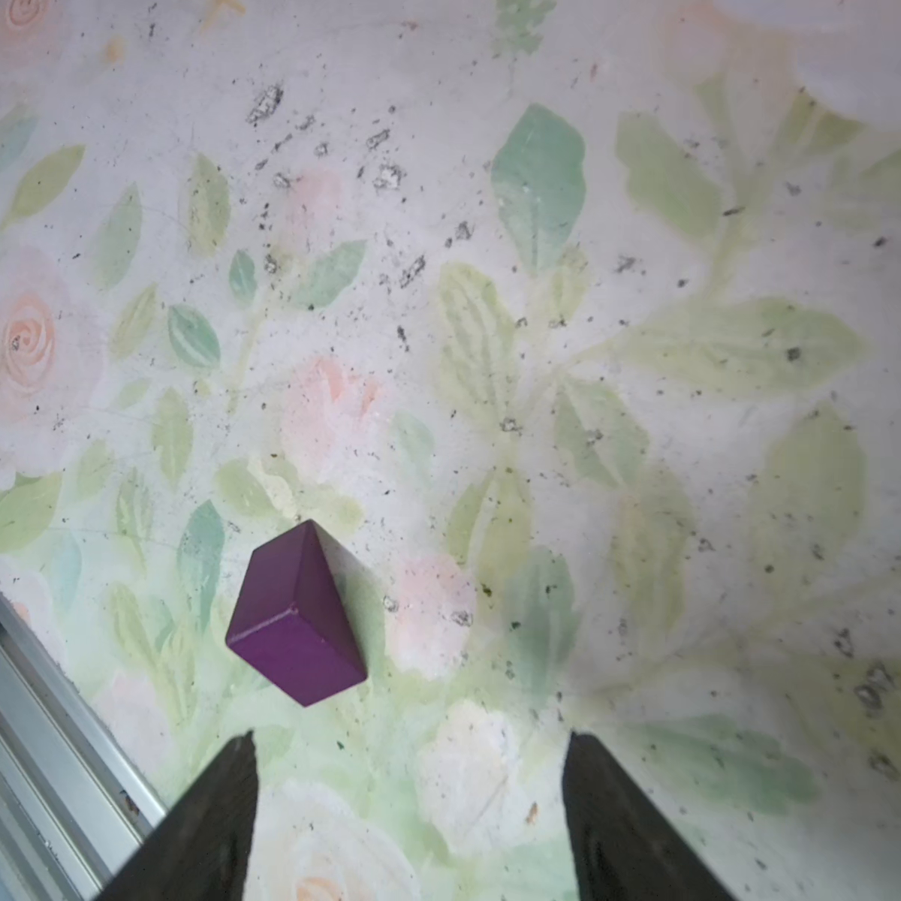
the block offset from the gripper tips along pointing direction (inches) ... 2.4
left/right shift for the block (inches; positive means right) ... -1.3
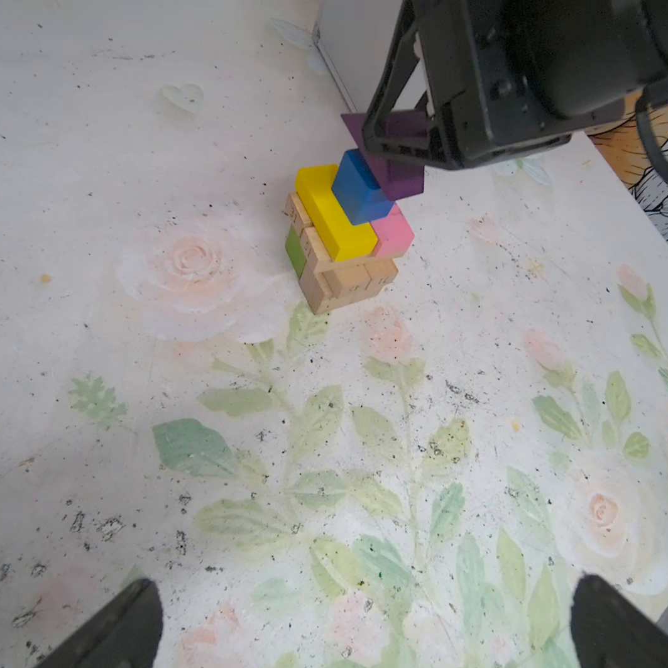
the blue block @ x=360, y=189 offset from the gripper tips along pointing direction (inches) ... 8.2
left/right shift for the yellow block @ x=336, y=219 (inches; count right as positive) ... -0.7
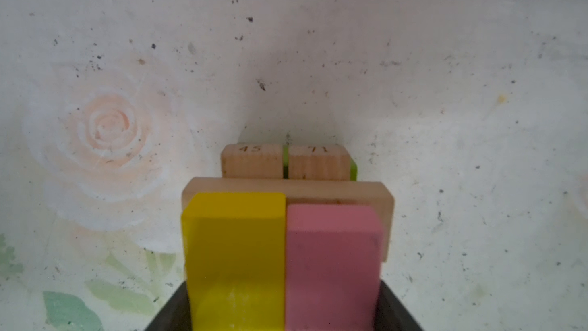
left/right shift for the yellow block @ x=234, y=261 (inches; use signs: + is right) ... -0.5
